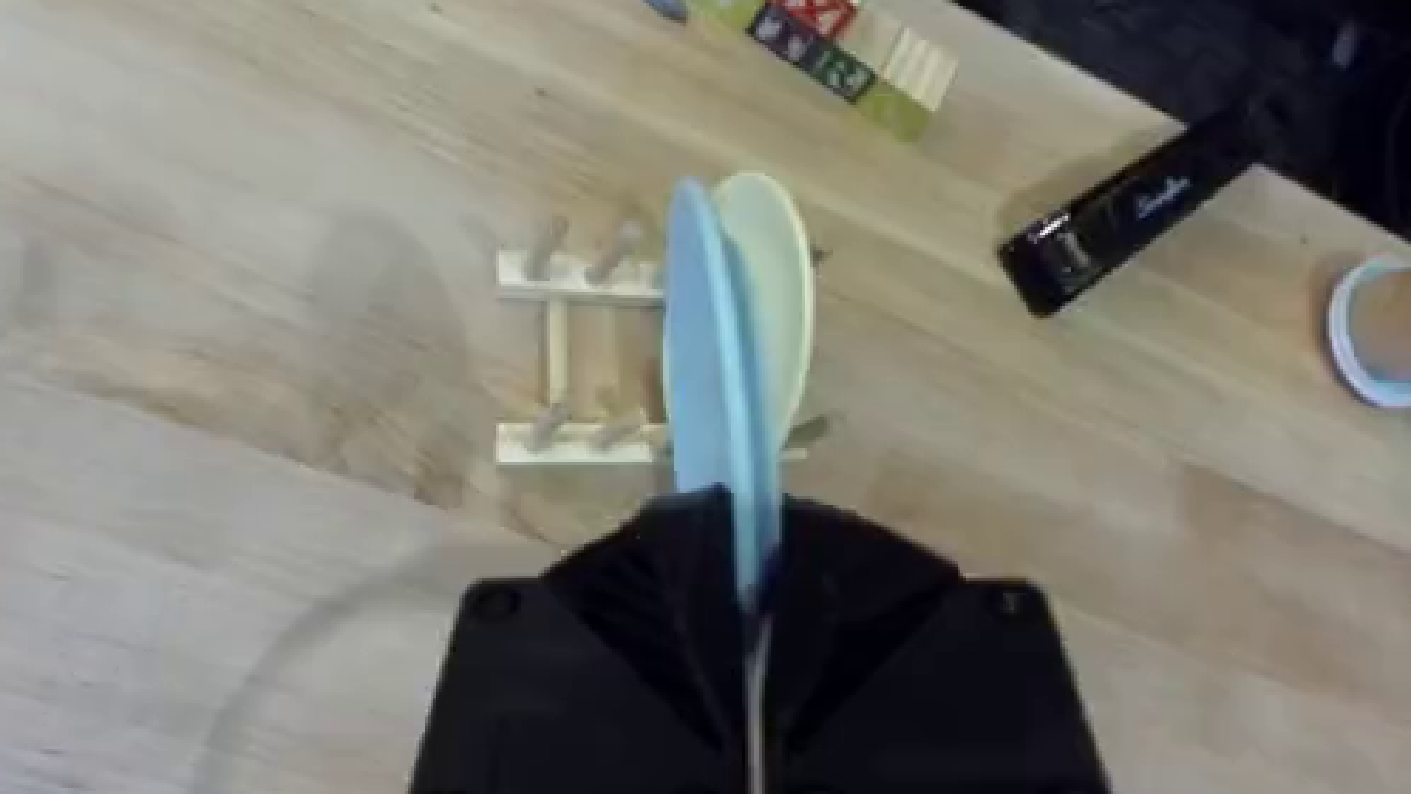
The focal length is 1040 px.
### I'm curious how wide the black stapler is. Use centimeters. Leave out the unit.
3.3

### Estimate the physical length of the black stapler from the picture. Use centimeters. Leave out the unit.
14.0

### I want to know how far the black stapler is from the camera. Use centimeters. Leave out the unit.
45.0

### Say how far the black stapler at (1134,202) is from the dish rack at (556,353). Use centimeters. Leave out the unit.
25.6

